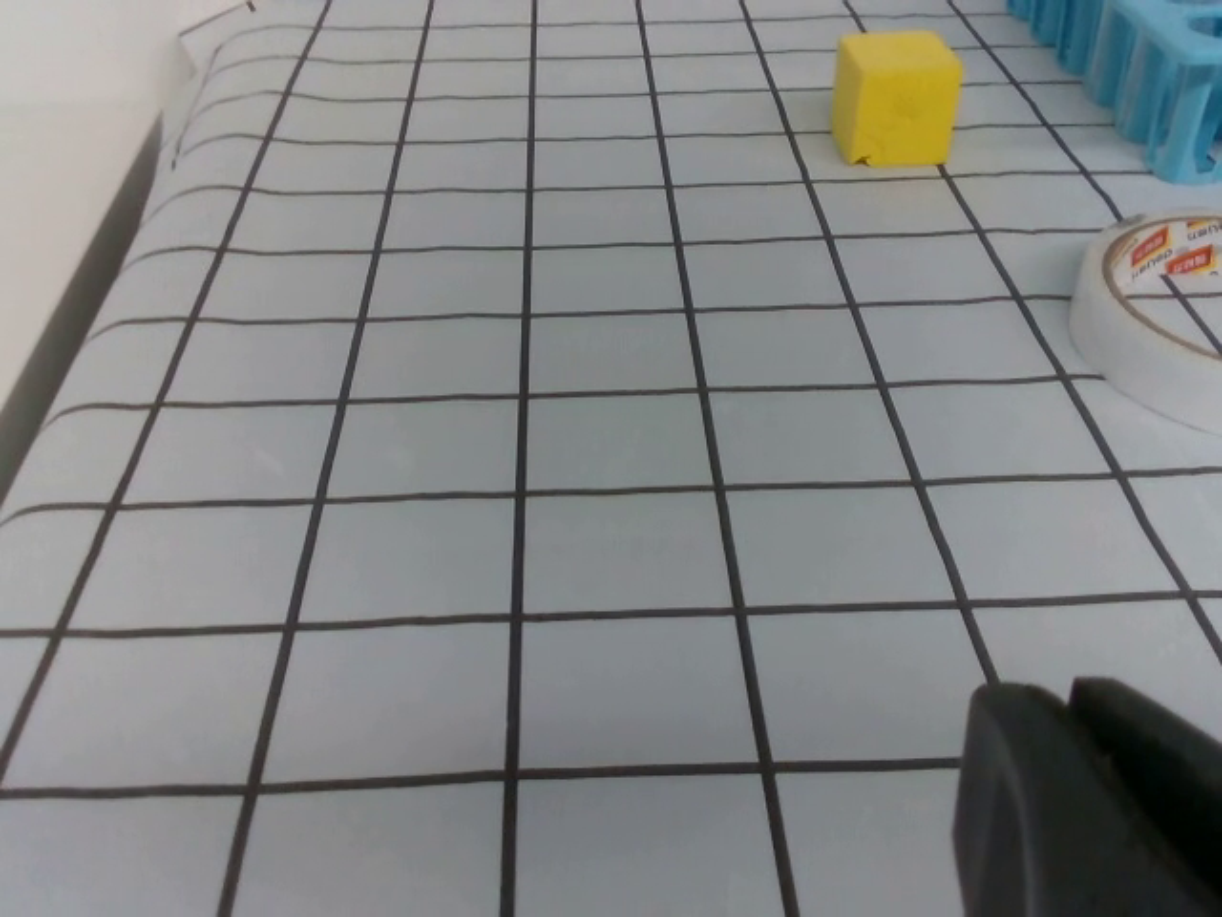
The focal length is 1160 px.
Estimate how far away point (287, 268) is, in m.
0.375
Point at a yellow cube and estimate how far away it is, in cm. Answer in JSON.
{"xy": [898, 77], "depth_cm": 40.6}
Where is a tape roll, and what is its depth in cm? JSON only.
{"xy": [1148, 333], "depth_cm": 30.8}
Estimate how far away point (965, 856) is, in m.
0.114
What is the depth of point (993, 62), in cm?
50.8
